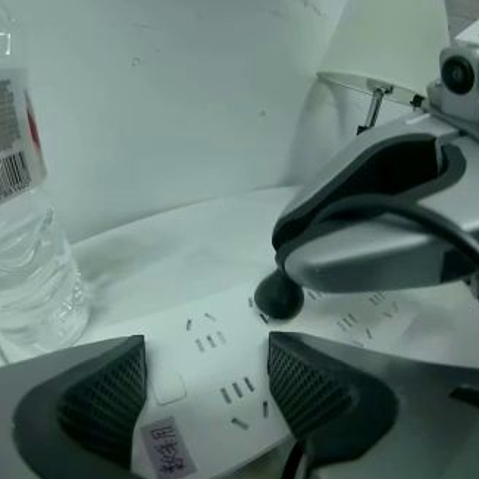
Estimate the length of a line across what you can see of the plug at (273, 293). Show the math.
True size ≈ 2.5 cm
Edges: (261, 281), (295, 314)
Size in the image = √((295 - 261)² + (314 - 281)²) = 47 px
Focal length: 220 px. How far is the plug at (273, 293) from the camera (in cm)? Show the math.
Distance = focal length · true size / size in the image = 220 · 2.5 / 47 = 11.7 cm
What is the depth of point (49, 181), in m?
0.182
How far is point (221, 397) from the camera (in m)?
0.084
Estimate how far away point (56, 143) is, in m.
0.171
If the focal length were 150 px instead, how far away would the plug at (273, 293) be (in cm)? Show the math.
Distance = focal length · true size / size in the image = 150 · 2.5 / 47 = 8.0 cm
